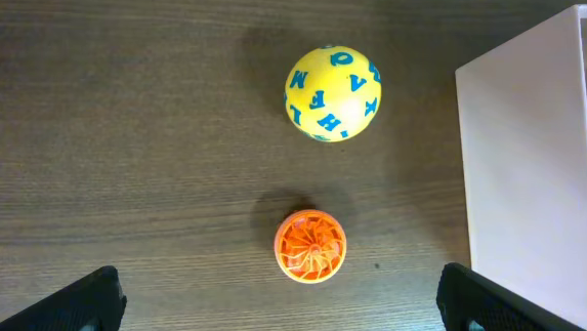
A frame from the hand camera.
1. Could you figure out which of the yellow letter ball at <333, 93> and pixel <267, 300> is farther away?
pixel <267, 300>
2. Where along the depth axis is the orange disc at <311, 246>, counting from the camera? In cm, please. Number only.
23.2
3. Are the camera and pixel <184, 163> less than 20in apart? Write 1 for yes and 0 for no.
1
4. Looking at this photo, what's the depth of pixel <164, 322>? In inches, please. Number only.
9.5
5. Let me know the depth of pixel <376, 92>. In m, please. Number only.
0.217
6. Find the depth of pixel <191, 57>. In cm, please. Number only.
25.7
